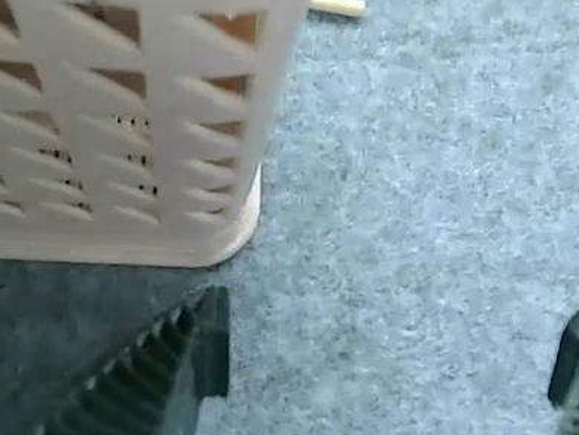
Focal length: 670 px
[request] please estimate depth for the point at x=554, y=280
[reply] approx. 20.7 cm
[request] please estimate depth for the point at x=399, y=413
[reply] approx. 18.8 cm
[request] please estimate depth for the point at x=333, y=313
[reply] approx. 19.5 cm
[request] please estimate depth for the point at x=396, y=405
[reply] approx. 18.8 cm
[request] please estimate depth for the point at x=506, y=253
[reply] approx. 20.9 cm
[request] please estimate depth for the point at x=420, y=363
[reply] approx. 19.3 cm
